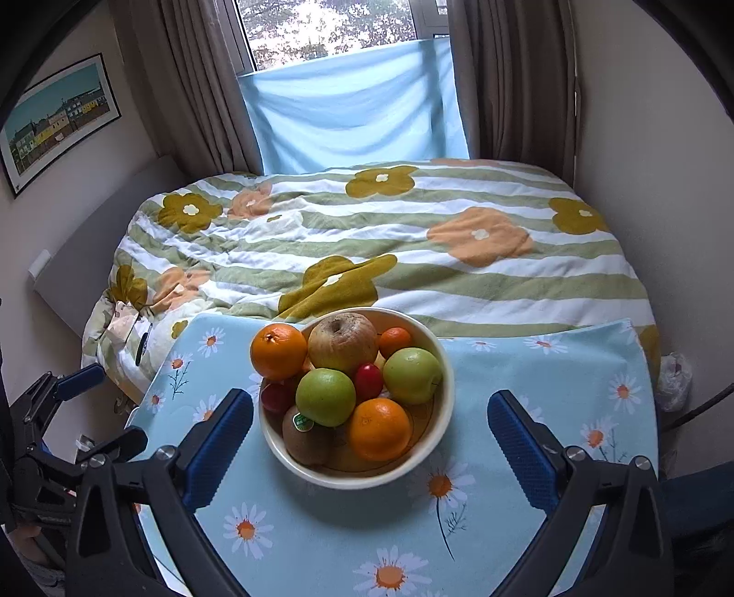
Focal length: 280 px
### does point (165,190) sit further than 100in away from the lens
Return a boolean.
False

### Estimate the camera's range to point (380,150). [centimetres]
Approximately 129.4cm.

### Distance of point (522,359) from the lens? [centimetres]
Approximately 28.4cm.

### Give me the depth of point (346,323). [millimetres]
Approximately 280mm.

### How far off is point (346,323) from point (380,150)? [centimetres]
Approximately 133.1cm.

